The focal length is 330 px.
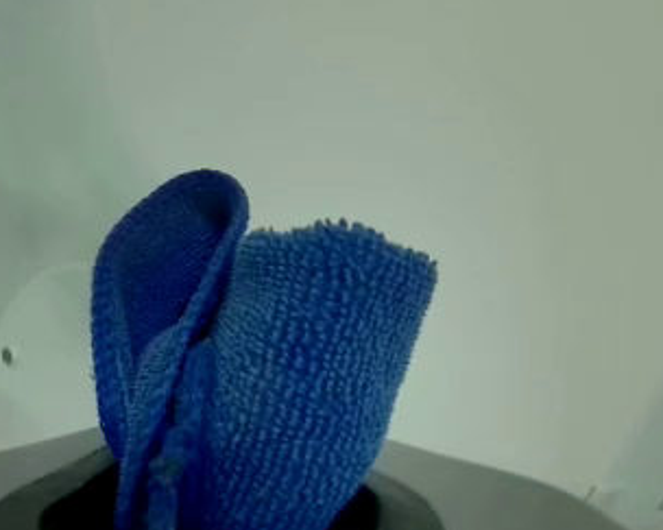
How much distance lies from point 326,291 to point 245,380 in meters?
0.020

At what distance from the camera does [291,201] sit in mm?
301

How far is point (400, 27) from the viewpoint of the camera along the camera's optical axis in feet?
1.059

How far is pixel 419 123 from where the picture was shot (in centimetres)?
33.2

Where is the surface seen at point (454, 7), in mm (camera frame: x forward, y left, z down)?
(345, -165, -295)

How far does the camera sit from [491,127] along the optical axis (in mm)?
356

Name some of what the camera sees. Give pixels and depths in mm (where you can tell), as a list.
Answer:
- lid (33, 352)
- cloth (273, 374): 51 mm

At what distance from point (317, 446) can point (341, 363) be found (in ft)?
0.045

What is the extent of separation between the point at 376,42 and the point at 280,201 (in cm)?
19.8

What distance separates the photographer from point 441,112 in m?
0.338

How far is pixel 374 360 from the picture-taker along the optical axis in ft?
0.182

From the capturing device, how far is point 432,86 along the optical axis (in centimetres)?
33.4

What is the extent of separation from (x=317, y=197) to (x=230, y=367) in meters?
0.267

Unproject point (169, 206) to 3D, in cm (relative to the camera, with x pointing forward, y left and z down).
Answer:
(8.2, 4.4, -1.7)

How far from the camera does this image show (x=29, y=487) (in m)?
0.038
